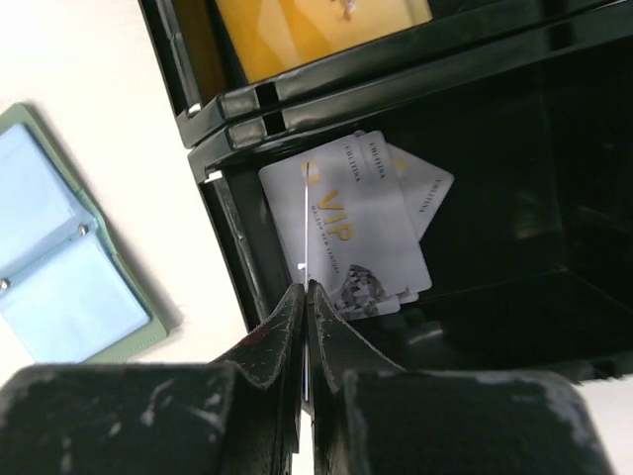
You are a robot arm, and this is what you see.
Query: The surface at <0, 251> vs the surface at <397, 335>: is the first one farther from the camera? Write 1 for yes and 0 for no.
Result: 1
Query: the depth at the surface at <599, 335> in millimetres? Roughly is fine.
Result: approximately 141 mm
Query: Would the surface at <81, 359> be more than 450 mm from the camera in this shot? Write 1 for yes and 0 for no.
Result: 0
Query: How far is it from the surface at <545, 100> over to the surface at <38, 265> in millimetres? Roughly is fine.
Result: approximately 293 mm
